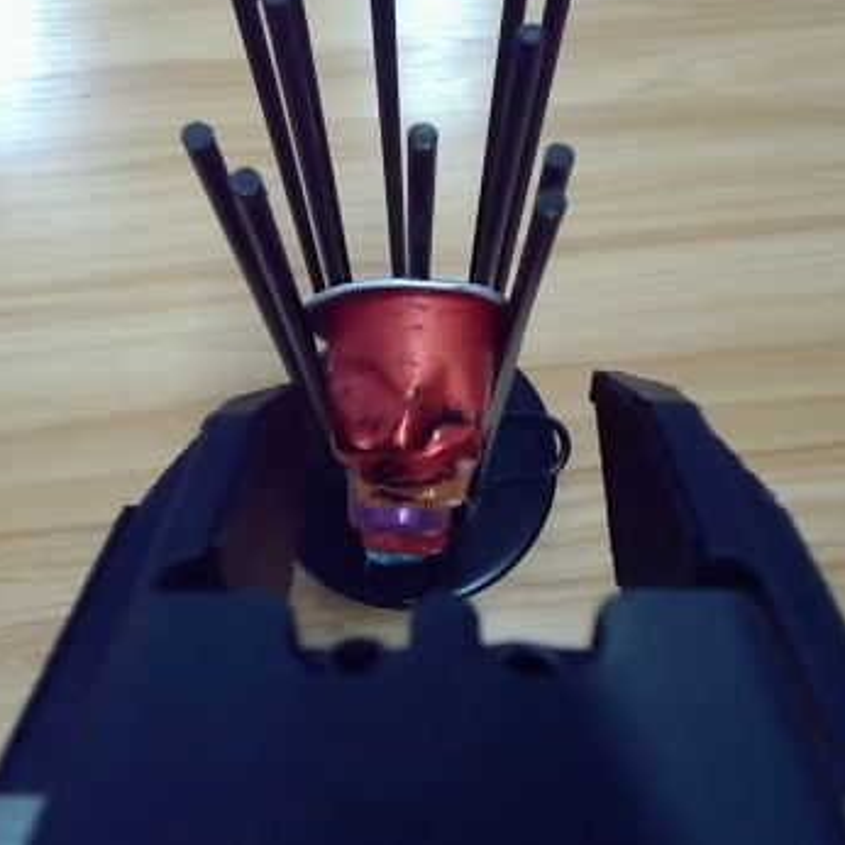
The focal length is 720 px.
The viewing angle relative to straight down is 18°.
